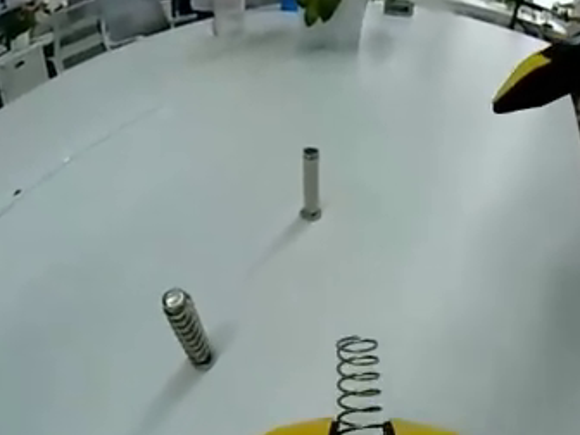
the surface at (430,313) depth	213 mm
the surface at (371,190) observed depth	316 mm
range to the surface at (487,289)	224 mm
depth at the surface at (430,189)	317 mm
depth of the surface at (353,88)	517 mm
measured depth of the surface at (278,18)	1088 mm
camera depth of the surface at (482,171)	340 mm
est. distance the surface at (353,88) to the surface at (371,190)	263 mm
